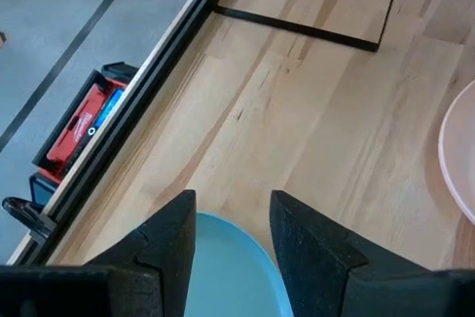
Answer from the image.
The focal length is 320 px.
fingertip approach distance the teal plate @ (231, 274): 12.8 cm
Hand cam up/down from the gripper axis for the teal plate @ (231, 274): down
